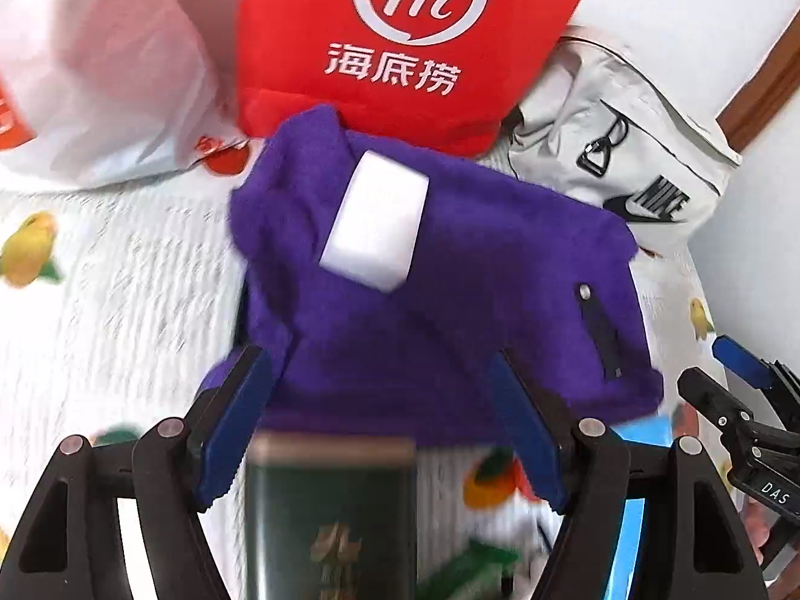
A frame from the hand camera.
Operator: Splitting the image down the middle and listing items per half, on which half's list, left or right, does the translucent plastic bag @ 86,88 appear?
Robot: left
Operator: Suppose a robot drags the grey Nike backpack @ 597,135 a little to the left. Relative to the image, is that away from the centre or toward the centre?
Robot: toward the centre
